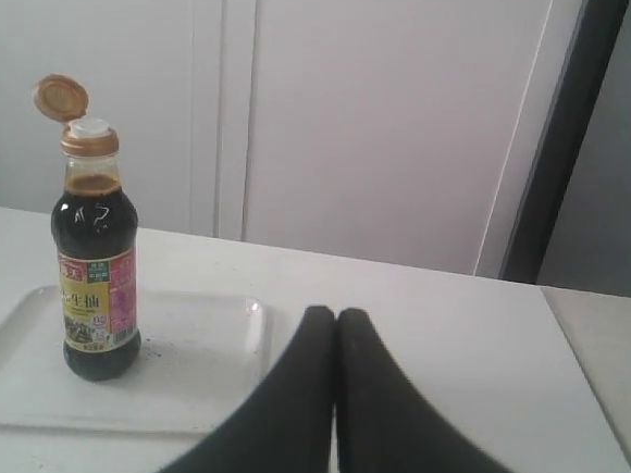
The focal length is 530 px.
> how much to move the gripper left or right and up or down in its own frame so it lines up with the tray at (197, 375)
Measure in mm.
left by 128; down by 260
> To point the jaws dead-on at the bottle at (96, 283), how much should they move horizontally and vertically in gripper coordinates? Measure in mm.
left by 195; down by 145
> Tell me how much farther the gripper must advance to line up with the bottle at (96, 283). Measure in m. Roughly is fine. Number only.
0.30
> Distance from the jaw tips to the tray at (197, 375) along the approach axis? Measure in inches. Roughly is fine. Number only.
13
